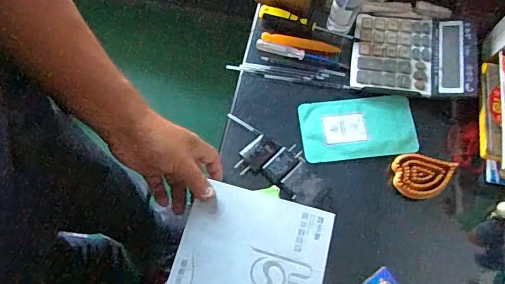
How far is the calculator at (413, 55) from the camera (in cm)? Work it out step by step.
Edges: (351, 52), (478, 61)
Physical span parallel to the image plane ~ 19.0 cm
Span in the image = sqrt((478 - 351)**2 + (61 - 52)**2) = 127 px
Focal length ~ 420 px
Distance = focal length * physical span / span in the image = 420 * 19.0 / 127 = 62.8 cm
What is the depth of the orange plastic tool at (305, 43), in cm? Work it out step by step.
Edges: (260, 36), (339, 50)
Physical span parallel to the image plane ~ 12.5 cm
Span in the image = sqrt((339 - 260)**2 + (50 - 36)**2) = 80 px
Distance = focal length * physical span / span in the image = 420 * 12.5 / 80 = 65.6 cm
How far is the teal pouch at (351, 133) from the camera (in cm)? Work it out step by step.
Edges: (300, 134), (414, 123)
Physical span parallel to the image plane ~ 16.6 cm
Span in the image = sqrt((414 - 300)**2 + (134 - 123)**2) = 115 px
Distance = focal length * physical span / span in the image = 420 * 16.6 / 115 = 60.6 cm
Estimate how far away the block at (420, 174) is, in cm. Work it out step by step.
Edges: (389, 167), (458, 167)
Physical span parallel to the image plane ~ 9.2 cm
Span in the image = 458 - 389 = 69 px
Distance = focal length * physical span / span in the image = 420 * 9.2 / 69 = 56.0 cm
